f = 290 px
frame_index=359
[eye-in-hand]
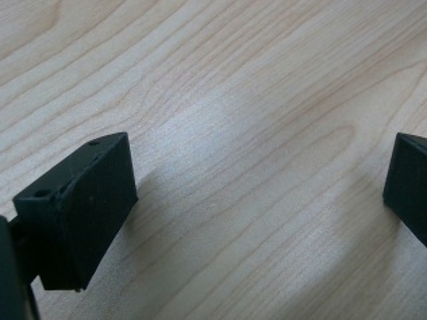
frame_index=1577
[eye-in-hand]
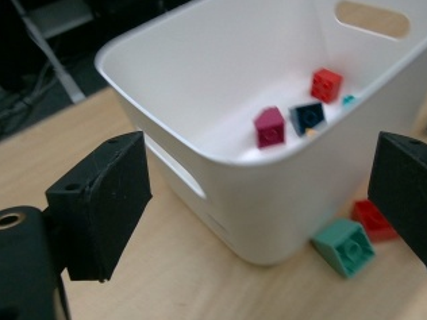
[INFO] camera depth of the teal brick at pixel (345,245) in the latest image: 21.9cm.
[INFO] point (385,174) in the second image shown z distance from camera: 9.1cm.
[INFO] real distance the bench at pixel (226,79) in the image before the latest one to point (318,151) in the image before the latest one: 4.6cm.
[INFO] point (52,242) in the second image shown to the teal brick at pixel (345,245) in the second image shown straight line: 21.1cm.
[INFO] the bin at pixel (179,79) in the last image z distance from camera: 28.7cm.
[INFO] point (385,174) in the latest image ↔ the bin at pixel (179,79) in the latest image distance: 23.1cm.
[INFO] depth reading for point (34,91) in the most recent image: 191.1cm.
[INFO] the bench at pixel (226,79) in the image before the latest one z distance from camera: 11.8cm.
